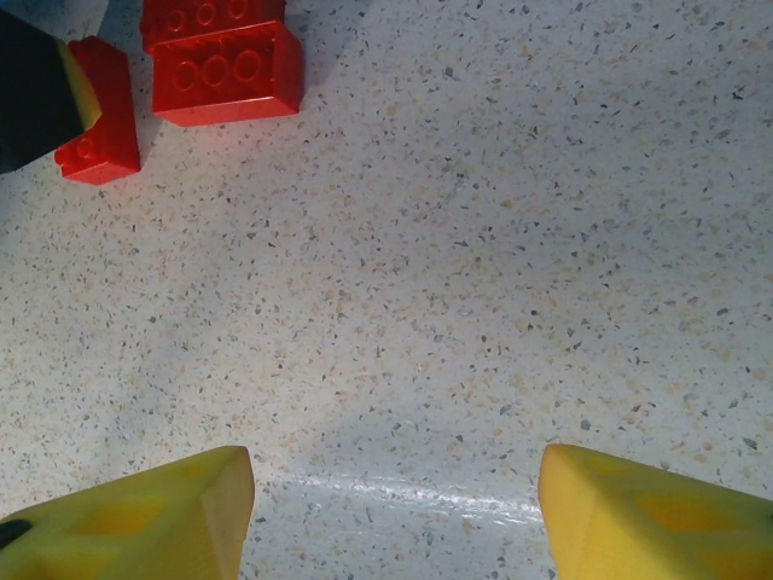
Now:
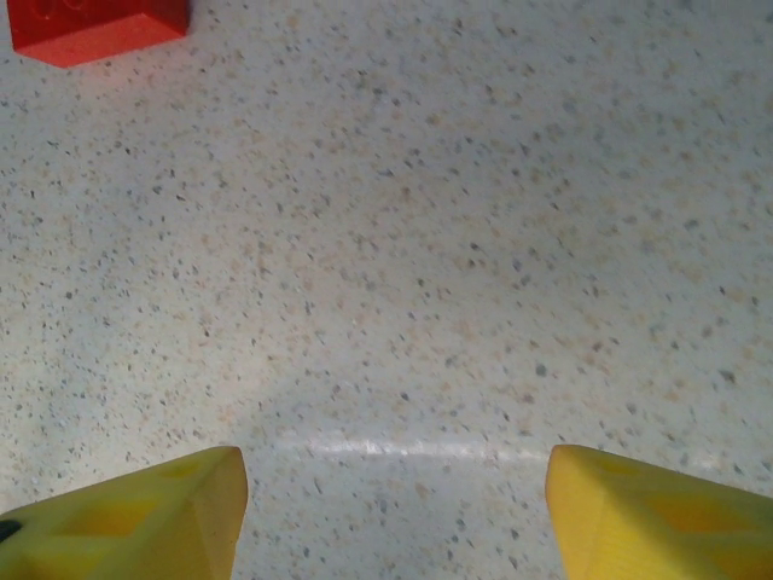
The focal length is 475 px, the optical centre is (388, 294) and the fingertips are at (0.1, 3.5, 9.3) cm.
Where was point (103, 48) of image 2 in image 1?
[222, 115]
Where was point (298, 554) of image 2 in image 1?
[342, 579]
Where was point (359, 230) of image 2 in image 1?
[432, 288]
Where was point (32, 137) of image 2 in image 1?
[142, 179]
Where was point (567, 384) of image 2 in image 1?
[607, 439]
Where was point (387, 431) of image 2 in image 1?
[440, 469]
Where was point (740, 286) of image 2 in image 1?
[763, 367]
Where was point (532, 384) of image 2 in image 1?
[576, 437]
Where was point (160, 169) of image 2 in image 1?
[256, 219]
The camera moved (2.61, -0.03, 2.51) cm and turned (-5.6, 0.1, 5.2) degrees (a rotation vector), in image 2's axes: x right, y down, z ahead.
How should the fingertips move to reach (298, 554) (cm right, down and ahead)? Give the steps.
Same point in image 1: (342, 579)
Lens distortion: small
With the camera's turn undone = (342, 579) rotated by (5.6, -0.1, -5.2) degrees = (366, 522)
Parallax in x = 366 − 298 = 68 px
Pixels from centre = 366 − 388 = -22 px
Depth = (focal length × move right − pixels from centre × move ahead) / parallax = (475 × 2.61 − (-22) × 2.51) / 68 = (1239.75 − (-55.22)) / 68 = 1294.97 / 68 = 19.0 cm
Right of the camera = (x − centre x) × depth / focal length = (298 − 388) × 19.0 / 475 = -3.6 cm
Down from the camera = (y − centre y) × depth / focal length = (554 − 294) × 19.0 / 475 = 10.4 cm
From the fingertips = (right, down, depth) − fingertips = (-3.6, 10.4, 19.0) − (0.1, 3.5, 9.3) = (-3.7, 6.9, 9.7) cm
Would closing now pinch that exact spot? no
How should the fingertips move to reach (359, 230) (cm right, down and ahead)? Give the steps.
Same point in image 1: (432, 288)
Lens distortion: small
With the camera's turn undone = (432, 288) rotated by (5.6, -0.1, -5.2) degrees = (429, 237)
Parallax in x = 429 − 359 = 70 px
Pixels from centre = 429 − 388 = 41 px
Depth = (focal length × move right − pixels from centre × move ahead) / parallax = (475 × 2.61 − 41 × 2.51) / 70 = (1239.75 − 102.91) / 70 = 1136.84 / 70 = 16.2 cm
Right of the camera = (x − centre x) × depth / focal length = (359 − 388) × 16.2 / 475 = -1.0 cm
Down from the camera = (y − centre y) × depth / focal length = (230 − 294) × 16.2 / 475 = -2.2 cm
From the fingertips = (right, down, depth) − fingertips = (-1.0, -2.2, 16.2) − (0.1, 3.5, 9.3) = (-1.1, -5.7, 6.9) cm
Would closing now pinch that exact spot? no
